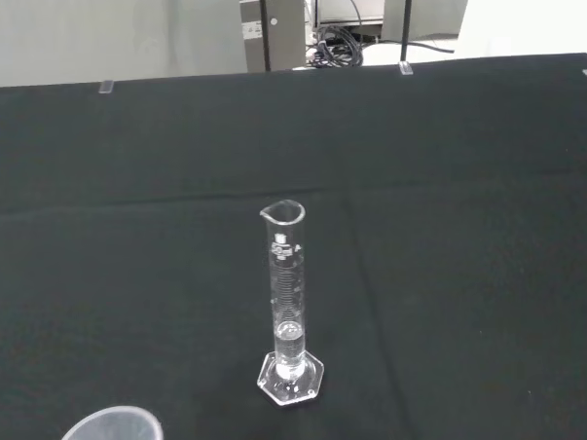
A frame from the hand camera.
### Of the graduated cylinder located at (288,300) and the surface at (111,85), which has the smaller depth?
The closer one is the graduated cylinder located at (288,300).

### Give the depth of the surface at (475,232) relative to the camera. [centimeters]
I'd say 70 cm.

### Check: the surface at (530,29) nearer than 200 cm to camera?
yes

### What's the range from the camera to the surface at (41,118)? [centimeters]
It's about 91 cm away.

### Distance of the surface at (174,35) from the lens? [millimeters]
About 1740 mm from the camera.

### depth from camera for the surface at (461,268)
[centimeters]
I'd estimate 65 cm.

